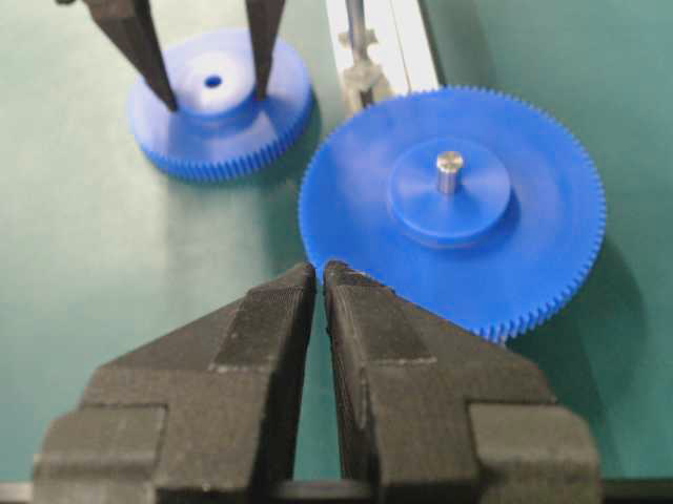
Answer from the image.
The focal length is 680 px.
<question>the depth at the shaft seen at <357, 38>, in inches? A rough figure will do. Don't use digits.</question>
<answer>sixteen inches</answer>
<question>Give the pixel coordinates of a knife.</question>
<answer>not in this picture</answer>
